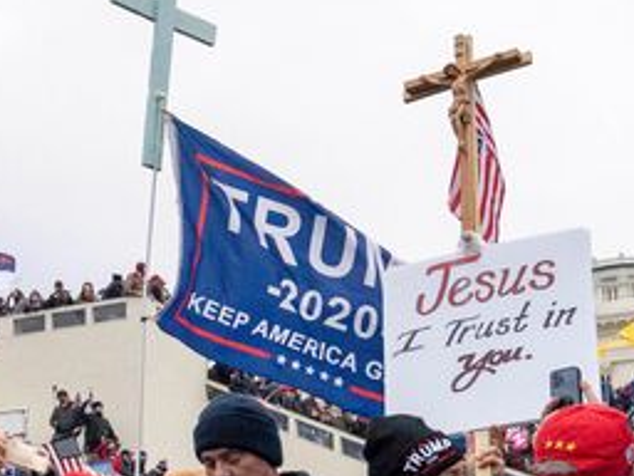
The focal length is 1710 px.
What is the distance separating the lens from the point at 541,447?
3.77m

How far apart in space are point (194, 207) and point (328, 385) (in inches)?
41.1

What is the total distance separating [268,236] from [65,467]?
8.30 feet

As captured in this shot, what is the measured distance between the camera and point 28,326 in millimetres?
29691

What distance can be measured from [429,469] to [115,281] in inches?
1020

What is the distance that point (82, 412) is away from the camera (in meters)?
25.1

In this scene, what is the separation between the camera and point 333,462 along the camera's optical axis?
1113 inches

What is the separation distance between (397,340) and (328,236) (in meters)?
1.46

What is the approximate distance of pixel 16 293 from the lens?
3142 centimetres

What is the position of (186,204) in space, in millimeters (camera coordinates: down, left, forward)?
(-157, 609, 7972)

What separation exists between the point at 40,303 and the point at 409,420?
2600 cm

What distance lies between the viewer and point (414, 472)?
181 inches

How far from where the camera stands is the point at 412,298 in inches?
265

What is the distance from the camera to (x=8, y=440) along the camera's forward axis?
17.9ft

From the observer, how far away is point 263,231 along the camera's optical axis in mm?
8040

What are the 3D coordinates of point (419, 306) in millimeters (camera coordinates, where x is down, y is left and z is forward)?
(266, -397, 6697)

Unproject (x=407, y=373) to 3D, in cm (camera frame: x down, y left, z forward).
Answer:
(52, -35, 666)
